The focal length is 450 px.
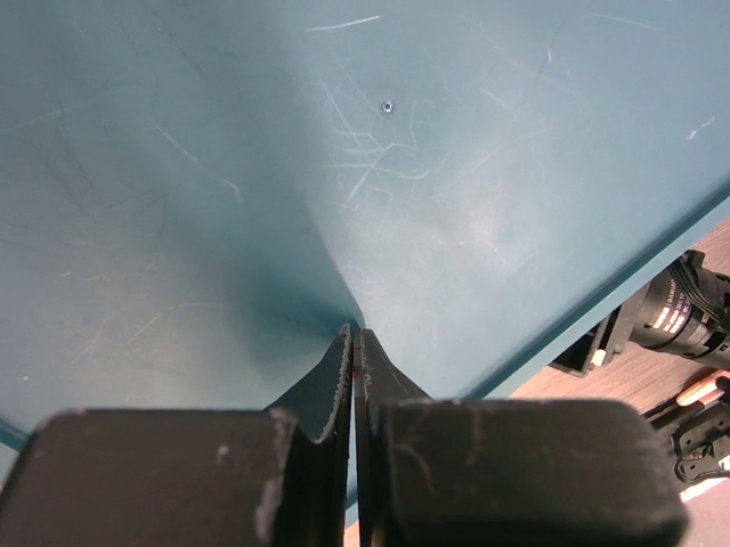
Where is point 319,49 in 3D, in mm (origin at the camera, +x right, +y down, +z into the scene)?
(-12, -61, 119)

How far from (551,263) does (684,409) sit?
16.42 inches

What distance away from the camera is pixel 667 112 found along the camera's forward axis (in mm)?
150

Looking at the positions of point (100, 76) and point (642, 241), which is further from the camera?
point (642, 241)

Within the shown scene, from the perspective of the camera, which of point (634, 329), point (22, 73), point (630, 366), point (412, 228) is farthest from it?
point (630, 366)

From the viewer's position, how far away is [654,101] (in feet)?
0.482

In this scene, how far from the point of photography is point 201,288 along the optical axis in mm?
135

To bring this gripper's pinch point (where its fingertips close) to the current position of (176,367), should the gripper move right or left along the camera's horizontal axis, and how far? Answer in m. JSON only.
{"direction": "left", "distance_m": 0.057}

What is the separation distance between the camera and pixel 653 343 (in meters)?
0.270

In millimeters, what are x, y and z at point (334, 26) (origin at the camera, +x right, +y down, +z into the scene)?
(-8, -66, 118)

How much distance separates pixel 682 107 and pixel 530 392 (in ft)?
0.971

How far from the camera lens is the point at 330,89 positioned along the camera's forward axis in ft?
0.404

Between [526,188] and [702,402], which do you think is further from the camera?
[702,402]

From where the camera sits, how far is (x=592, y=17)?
13.3 centimetres

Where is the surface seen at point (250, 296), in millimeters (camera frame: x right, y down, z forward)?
(-36, 6, 139)

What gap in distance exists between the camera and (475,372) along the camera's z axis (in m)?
0.170

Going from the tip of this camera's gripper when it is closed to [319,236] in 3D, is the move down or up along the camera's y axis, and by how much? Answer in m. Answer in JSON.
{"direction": "up", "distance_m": 0.030}

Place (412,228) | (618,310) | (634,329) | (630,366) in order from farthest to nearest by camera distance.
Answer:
(630,366) > (634,329) > (618,310) > (412,228)

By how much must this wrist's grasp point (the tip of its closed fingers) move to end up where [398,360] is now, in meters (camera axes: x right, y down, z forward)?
(0.015, 0.012, 0.011)

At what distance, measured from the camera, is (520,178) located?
5.72 inches

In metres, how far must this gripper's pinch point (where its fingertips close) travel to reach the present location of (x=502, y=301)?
0.055

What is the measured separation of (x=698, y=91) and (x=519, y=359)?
0.111m

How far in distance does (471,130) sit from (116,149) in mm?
100

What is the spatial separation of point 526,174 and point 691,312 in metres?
0.181

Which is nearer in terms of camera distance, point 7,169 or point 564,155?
point 7,169

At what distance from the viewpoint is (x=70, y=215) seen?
0.120 meters
